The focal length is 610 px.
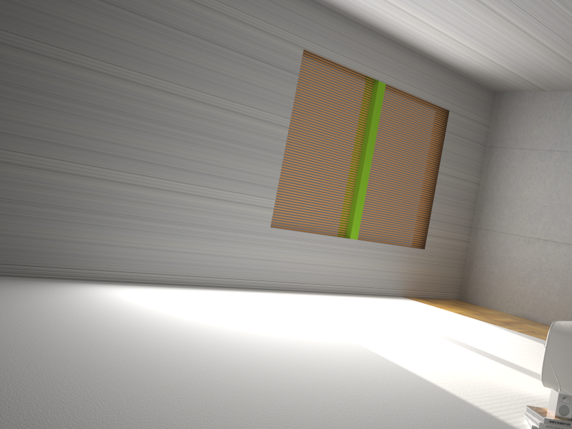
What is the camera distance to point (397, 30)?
22.7 ft

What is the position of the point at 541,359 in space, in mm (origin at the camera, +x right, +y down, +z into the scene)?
(2272, 1290, 5470)

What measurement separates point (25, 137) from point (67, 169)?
0.42 metres

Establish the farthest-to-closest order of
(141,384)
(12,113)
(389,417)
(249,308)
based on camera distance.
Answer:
1. (249,308)
2. (12,113)
3. (389,417)
4. (141,384)

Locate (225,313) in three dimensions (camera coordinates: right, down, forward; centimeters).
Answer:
(-48, 79, 493)

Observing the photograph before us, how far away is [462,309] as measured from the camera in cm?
804

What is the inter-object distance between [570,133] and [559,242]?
146 centimetres

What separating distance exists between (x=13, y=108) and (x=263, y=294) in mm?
2924

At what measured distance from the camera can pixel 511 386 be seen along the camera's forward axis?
426 cm

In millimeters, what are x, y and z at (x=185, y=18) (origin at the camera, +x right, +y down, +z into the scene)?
(-912, -1777, 5421)

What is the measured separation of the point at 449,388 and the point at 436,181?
512cm

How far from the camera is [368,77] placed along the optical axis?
7372 mm

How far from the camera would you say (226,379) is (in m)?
3.25

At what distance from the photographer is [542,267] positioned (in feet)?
26.8

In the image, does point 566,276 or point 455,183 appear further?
point 455,183

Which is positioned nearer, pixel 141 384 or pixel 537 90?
pixel 141 384

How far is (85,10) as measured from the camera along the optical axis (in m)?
4.83

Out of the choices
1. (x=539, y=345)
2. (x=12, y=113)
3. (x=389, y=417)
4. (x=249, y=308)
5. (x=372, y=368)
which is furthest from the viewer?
(x=539, y=345)

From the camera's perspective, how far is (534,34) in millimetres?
6202

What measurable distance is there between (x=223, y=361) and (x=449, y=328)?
3.35 meters

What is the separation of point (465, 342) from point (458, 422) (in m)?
2.47

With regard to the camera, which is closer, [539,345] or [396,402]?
[396,402]

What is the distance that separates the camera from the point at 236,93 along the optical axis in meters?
5.91
